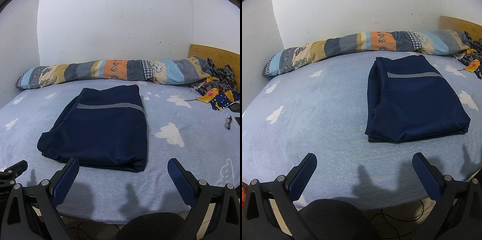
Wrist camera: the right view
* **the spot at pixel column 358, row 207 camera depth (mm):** 149
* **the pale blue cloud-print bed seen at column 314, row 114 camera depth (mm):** 304
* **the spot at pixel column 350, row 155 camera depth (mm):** 214
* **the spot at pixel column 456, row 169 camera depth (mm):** 153
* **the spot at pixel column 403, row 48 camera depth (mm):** 605
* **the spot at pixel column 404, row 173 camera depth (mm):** 177
